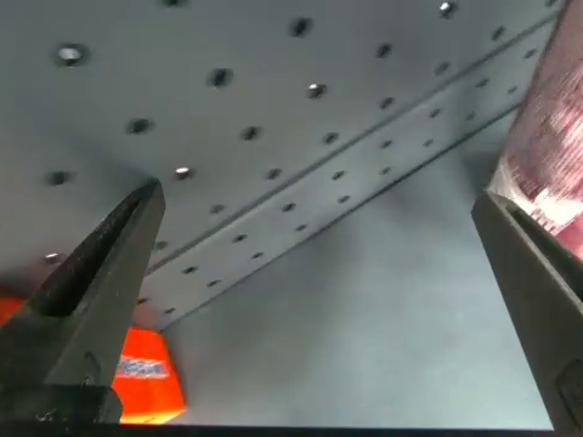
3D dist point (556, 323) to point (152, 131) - 11 cm
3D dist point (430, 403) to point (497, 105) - 14 cm
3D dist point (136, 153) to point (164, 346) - 12 cm
